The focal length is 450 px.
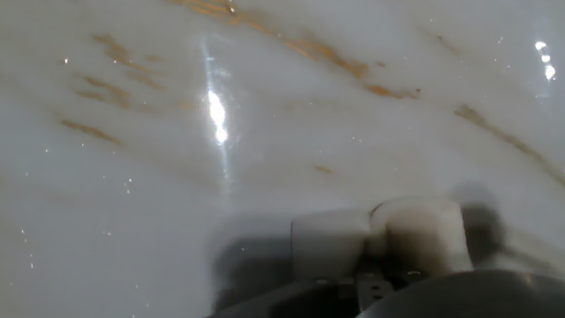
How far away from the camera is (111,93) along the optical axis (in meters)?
0.208

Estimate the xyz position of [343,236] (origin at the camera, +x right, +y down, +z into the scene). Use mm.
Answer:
(25, 32, 184)

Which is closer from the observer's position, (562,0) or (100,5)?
(100,5)

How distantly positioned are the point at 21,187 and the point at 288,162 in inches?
4.59

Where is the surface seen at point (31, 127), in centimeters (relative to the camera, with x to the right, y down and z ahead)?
(-10.9, -1.4, 20.4)

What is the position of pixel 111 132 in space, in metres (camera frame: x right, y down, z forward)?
(-0.076, -0.012, 0.207)

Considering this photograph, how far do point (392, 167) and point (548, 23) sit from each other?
0.361ft

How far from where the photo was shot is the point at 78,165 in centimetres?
20.5

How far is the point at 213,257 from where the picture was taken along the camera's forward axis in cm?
20.8

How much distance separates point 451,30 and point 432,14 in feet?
0.041

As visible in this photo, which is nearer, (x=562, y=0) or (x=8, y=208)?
(x=8, y=208)

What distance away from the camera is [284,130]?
0.703 feet

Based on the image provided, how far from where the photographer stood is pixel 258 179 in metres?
0.212

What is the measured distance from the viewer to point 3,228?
0.201m

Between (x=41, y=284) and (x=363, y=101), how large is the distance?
16.6 cm

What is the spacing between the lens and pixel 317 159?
0.215 m

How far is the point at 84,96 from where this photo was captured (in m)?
0.207

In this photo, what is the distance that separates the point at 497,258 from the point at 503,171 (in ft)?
0.142

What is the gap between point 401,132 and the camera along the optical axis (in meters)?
0.219

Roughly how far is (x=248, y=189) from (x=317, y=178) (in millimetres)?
33
